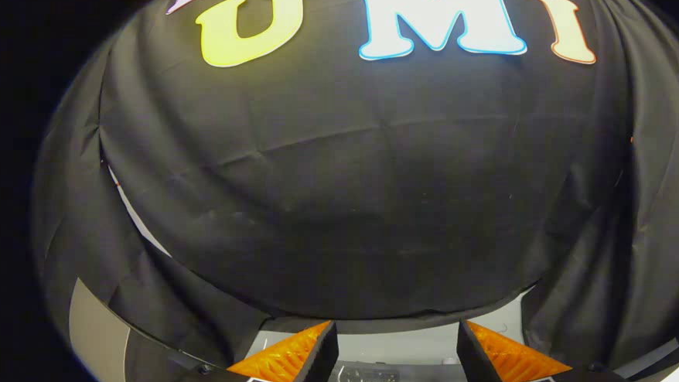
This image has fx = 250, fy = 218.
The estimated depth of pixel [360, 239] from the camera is 70.0 cm.
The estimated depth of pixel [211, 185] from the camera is 68.0 cm.
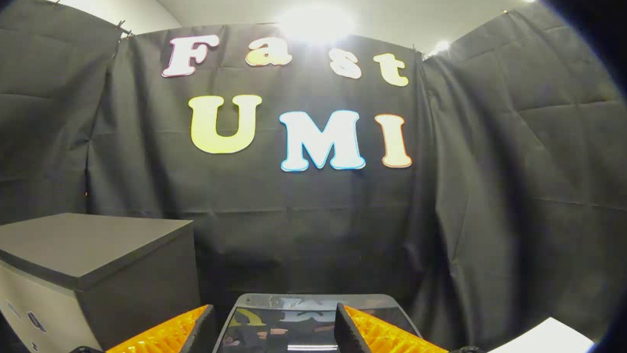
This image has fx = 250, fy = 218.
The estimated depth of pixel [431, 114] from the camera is 81.9 cm.
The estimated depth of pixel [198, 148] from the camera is 63.2 cm.
